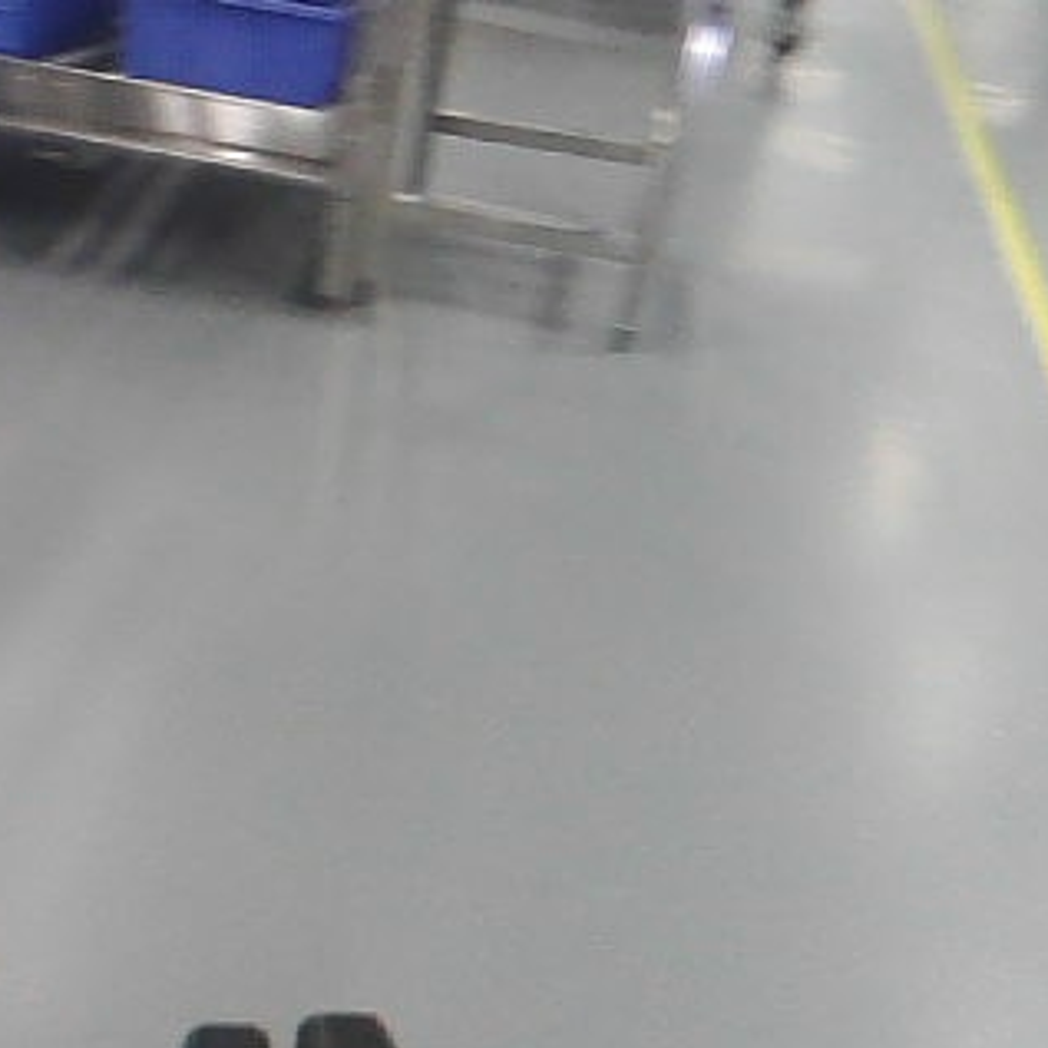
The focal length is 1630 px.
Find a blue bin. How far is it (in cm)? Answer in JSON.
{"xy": [282, 51], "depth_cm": 261.1}
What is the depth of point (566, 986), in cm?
158.3
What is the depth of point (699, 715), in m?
1.990
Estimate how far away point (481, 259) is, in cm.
323.1
